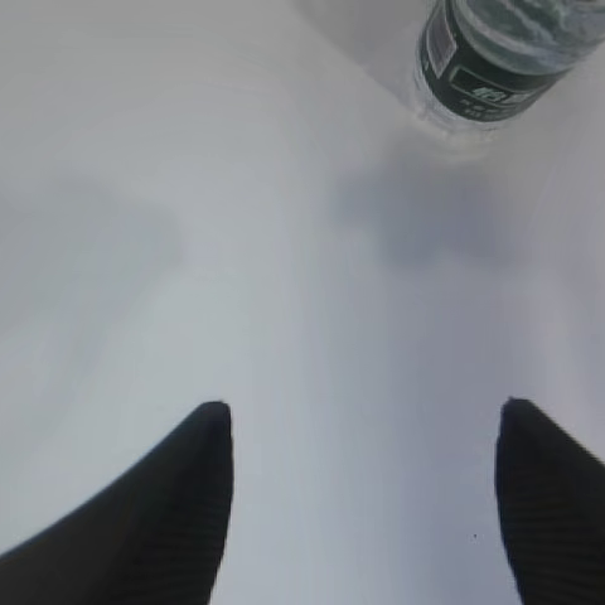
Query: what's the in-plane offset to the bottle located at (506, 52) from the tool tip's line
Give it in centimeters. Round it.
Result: 5 cm right / 7 cm up.
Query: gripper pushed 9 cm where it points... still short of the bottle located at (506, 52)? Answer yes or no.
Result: Yes.
